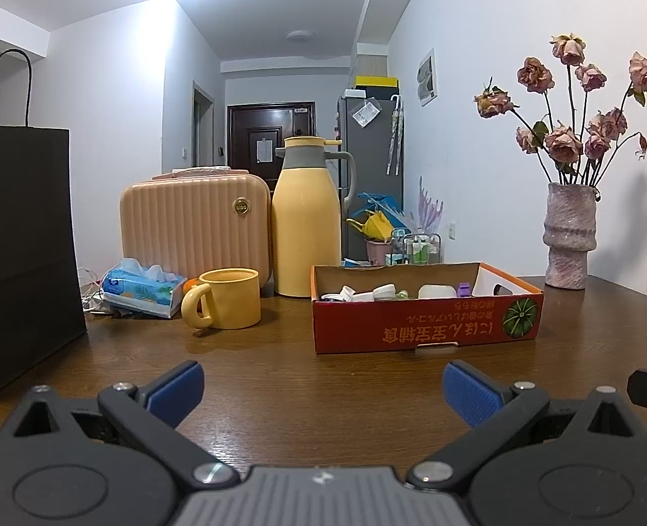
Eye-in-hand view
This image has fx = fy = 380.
Which lies at a shorter distance from the camera: the spot at pixel (465,181) or the spot at pixel (436,158)? Reply in plain English.

That's the spot at pixel (465,181).

Which lies at a shorter distance from the camera: the spot at pixel (534,284) or the spot at pixel (389,198)? Reply in plain English.

That's the spot at pixel (534,284).

Which lies at a shorter distance from the camera: the spot at pixel (50,348) or the spot at pixel (120,145)? Reply in plain English.

That's the spot at pixel (50,348).

For this image, is the spot at pixel (223,272) less than 1 foot away from the camera?

No

How far is it from the spot at pixel (389,198) over to the spot at pixel (436,158) (feet)? Reply in plain English.

The distance is about 2.3 feet.

